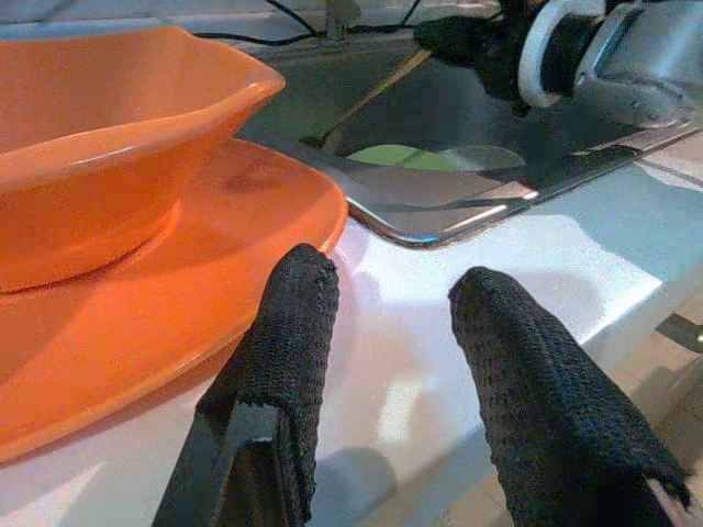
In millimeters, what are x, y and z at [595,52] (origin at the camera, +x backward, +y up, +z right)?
(-248, 121, 136)

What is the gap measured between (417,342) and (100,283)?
0.116 metres

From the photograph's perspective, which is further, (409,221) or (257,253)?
(409,221)

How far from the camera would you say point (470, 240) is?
0.204 m

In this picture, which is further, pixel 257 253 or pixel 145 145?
pixel 257 253

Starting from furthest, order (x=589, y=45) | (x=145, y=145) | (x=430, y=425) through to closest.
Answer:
(x=589, y=45) > (x=430, y=425) > (x=145, y=145)

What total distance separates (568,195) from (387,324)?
151 mm

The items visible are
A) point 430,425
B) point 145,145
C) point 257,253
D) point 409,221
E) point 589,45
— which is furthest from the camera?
point 589,45

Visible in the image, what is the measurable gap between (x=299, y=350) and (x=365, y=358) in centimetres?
8.2

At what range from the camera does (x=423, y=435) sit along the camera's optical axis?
129 millimetres

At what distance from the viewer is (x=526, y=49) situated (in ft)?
0.864

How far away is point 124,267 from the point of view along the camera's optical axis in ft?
0.552

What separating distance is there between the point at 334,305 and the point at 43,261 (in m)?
0.102

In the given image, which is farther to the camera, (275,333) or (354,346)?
(354,346)

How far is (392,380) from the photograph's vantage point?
0.143 meters

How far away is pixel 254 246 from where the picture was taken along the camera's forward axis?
17.7 cm

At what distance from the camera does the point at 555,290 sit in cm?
18.4

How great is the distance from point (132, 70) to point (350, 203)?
130 millimetres

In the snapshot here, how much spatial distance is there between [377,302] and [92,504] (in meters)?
0.105

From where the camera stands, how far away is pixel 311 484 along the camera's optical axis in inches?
2.90

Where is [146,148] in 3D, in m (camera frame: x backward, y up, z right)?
(-0.107, 0.028, -0.051)

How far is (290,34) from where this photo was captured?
0.580 meters

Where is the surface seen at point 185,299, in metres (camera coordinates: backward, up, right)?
(-0.153, -0.012, -0.059)
